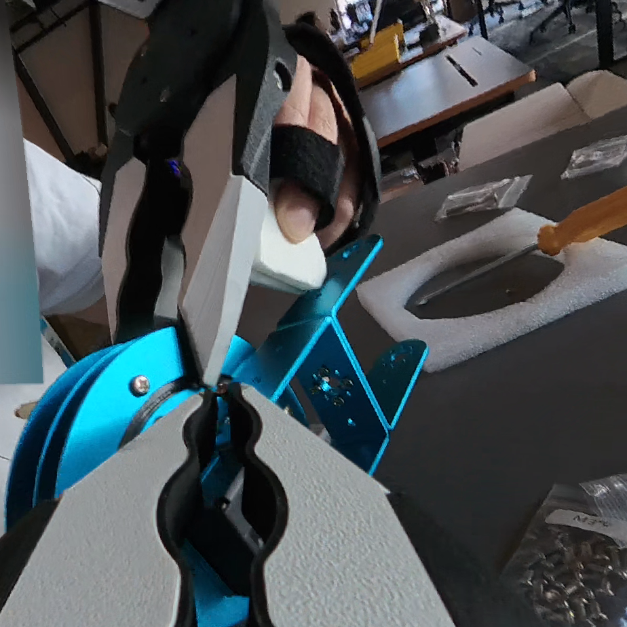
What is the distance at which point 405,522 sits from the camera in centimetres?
8.8

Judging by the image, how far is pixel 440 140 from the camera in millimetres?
2473

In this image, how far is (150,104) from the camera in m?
0.227

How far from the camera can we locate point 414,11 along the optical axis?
4972 mm

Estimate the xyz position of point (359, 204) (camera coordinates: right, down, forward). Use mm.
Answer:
(18, -45, 275)

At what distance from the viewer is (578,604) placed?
6.57 inches

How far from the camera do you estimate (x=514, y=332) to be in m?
0.303

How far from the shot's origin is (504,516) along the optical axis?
8.17 inches

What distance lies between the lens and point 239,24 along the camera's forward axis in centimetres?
21.1

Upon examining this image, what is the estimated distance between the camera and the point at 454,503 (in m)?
0.220
